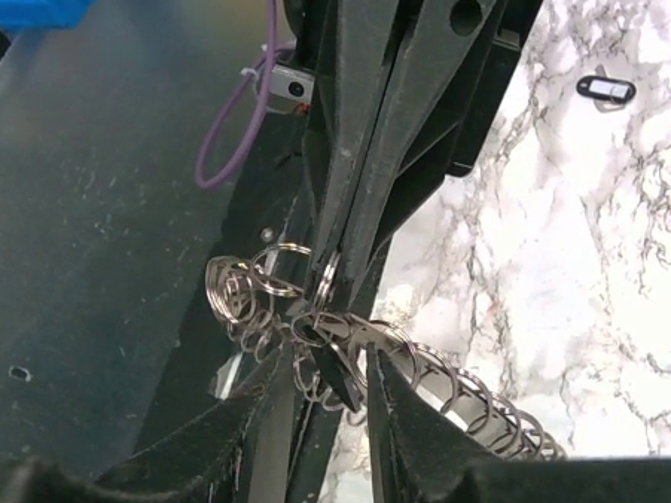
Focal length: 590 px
point (548, 64) farther than point (557, 216) by = 7.7 cm
measured depth of point (633, 475) = 3.3 cm
foreground pick, point (411, 414) vs point (560, 188) = Point (411, 414)
